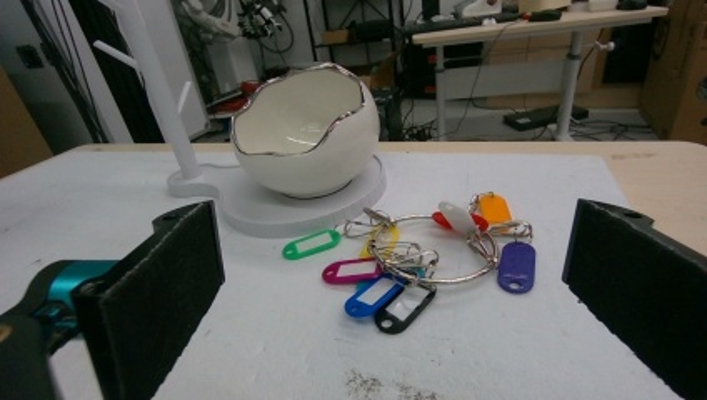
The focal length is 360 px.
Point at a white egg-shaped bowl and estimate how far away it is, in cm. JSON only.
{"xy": [305, 125], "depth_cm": 37.8}
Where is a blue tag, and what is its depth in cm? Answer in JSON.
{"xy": [516, 267], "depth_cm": 23.4}
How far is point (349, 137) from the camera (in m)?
0.29
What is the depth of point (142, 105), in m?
1.44
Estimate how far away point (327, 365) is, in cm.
19.7
